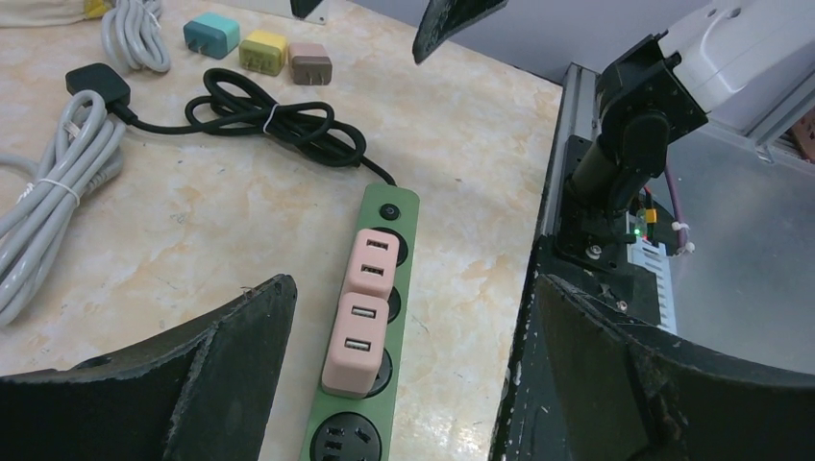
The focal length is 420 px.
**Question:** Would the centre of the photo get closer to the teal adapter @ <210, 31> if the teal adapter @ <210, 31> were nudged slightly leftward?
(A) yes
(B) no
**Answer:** B

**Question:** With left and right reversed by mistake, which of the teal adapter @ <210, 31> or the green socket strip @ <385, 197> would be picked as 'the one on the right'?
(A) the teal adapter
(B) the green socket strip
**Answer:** A

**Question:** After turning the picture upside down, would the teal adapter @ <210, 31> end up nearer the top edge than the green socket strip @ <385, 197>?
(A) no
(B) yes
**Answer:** A

